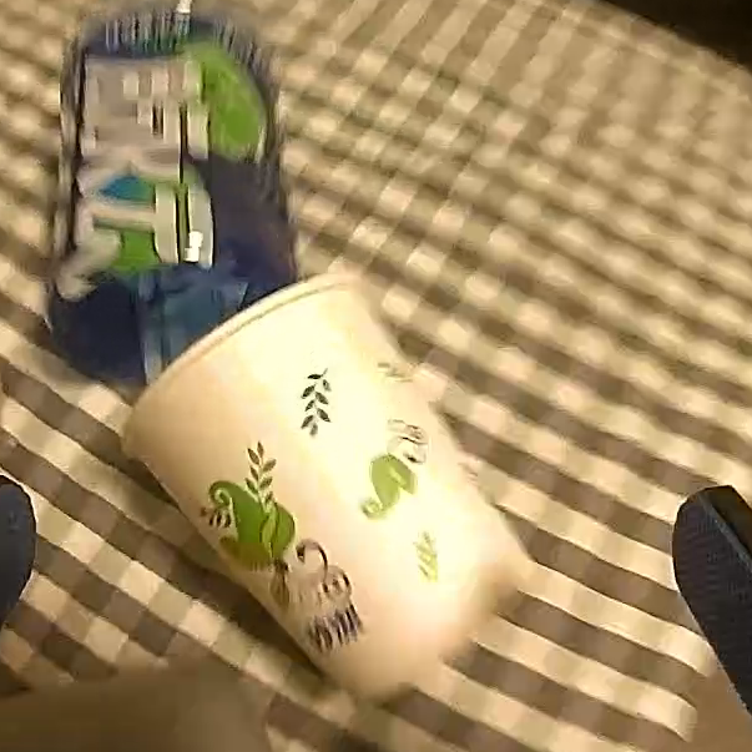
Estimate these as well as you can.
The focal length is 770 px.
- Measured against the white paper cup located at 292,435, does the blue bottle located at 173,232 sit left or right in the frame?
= left
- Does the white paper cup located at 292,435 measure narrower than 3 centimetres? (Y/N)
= N.
